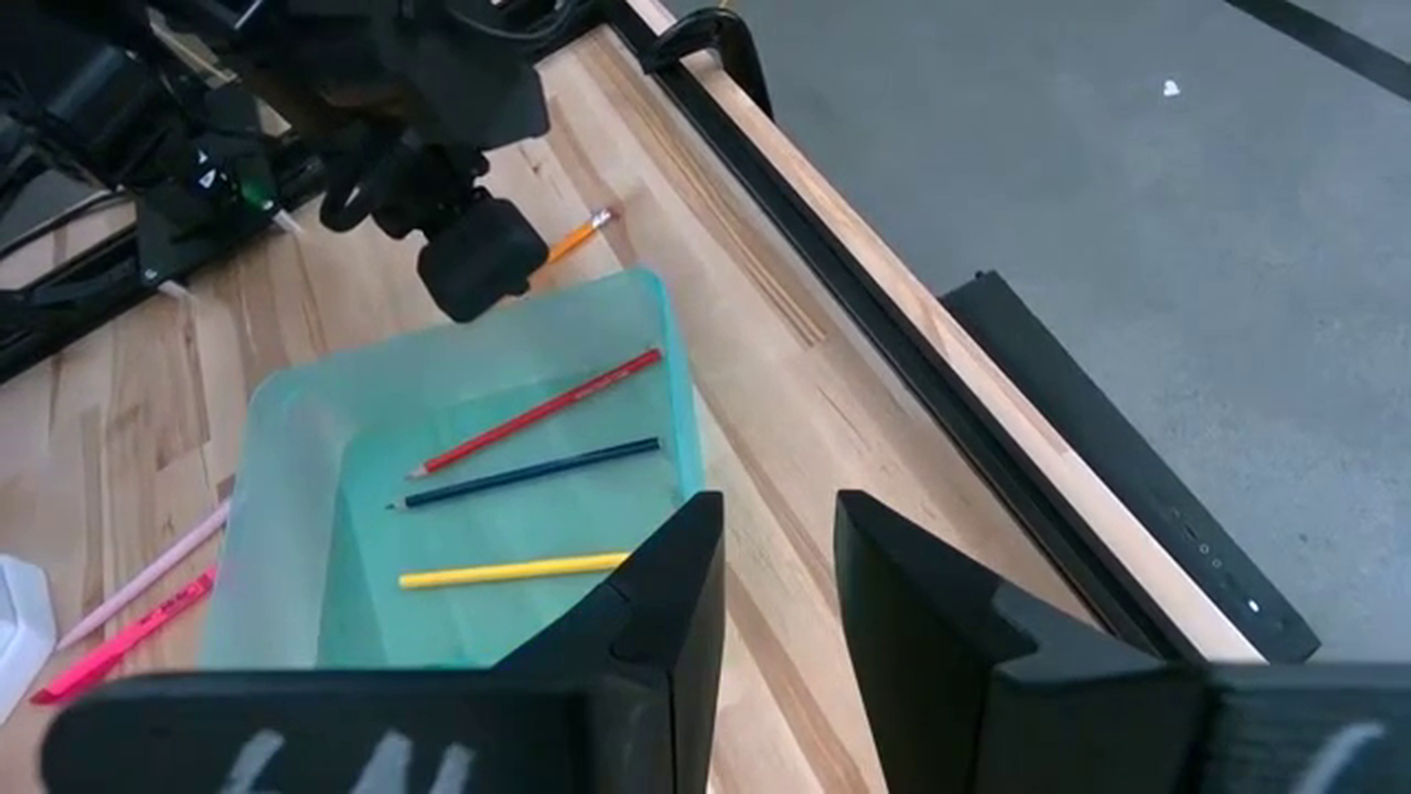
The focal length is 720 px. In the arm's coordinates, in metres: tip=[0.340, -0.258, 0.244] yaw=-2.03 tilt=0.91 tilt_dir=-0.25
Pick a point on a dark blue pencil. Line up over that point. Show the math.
Dark blue pencil: pixel (530, 473)
Where the gripper would land: (883, 716)
Gap right in the image ≈ -0.191 m
Gap up in the image ≈ 0.136 m
Image right, in the arm's axes = (cos(yaw), sin(yaw)) = (cos(-2.03), sin(-2.03)) = (-0.443, -0.896)
Image up, in the arm's axes = (-sin(yaw), cos(yaw)) = (0.896, -0.443)
Move = gap right · image right + gap up · image up = -0.191 · (-0.443, -0.896) + 0.136 · (0.896, -0.443) = (0.206, 0.111) m
Target = tip + move = (0.340, -0.258) + (0.206, 0.111) = (0.546, -0.147) m
Distance to move = √(0.206² + 0.111²) = 0.234 m
Already lined up (within 0.02 m)? 0.234 ≥ 0.02, so no
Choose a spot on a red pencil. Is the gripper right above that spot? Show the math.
Red pencil: pixel (541, 413)
Where the gripper would land: (883, 716)
Gap right in the image ≈ -0.188 m
Gap up in the image ≈ 0.176 m
Image right, in the arm's axes = (cos(yaw), sin(yaw)) = (cos(-2.03), sin(-2.03)) = (-0.443, -0.896)
Image up, in the arm's axes = (-sin(yaw), cos(yaw)) = (0.896, -0.443)
Move = gap right · image right + gap up · image up = -0.188 · (-0.443, -0.896) + 0.176 · (0.896, -0.443) = (0.241, 0.090) m
Target = tip + move = (0.340, -0.258) + (0.241, 0.090) = (0.581, -0.168) m
Distance to move = √(0.241² + 0.090²) = 0.257 m
Lined up (within 0.02 m)? 0.257 ≥ 0.02, so no
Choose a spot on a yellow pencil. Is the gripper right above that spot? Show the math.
Yellow pencil: pixel (512, 570)
Where the gripper would land: (883, 716)
Gap right in the image ≈ -0.194 m
Gap up in the image ≈ 0.078 m
Image right, in the arm's axes = (cos(yaw), sin(yaw)) = (cos(-2.03), sin(-2.03)) = (-0.443, -0.896)
Image up, in the arm's axes = (-sin(yaw), cos(yaw)) = (0.896, -0.443)
Move = gap right · image right + gap up · image up = -0.194 · (-0.443, -0.896) + 0.078 · (0.896, -0.443) = (0.156, 0.139) m
Target = tip + move = (0.340, -0.258) + (0.156, 0.139) = (0.496, -0.119) m
Distance to move = √(0.156² + 0.139²) = 0.209 m
Lined up (within 0.02 m)? 0.209 ≥ 0.02, so no
